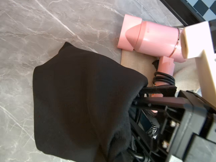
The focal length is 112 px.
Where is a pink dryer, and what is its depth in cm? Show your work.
Pixel: (151, 43)
Endpoints: (117, 43), (184, 61)
Apparent span = sqrt((184 - 117)^2 + (61 - 43)^2) = 69 px
Real span ≈ 15.4 cm
Distance = focal length * real span / apparent span = 112 * 15.4 / 69 = 25.0 cm
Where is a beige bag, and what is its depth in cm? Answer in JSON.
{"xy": [136, 62], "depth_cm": 28.4}
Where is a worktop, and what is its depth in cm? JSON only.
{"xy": [4, 30], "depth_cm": 24.6}
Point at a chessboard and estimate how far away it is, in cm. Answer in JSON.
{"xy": [203, 1], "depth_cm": 30.2}
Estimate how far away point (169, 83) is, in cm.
24.1
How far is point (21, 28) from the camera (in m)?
0.25
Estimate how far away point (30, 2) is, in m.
0.26
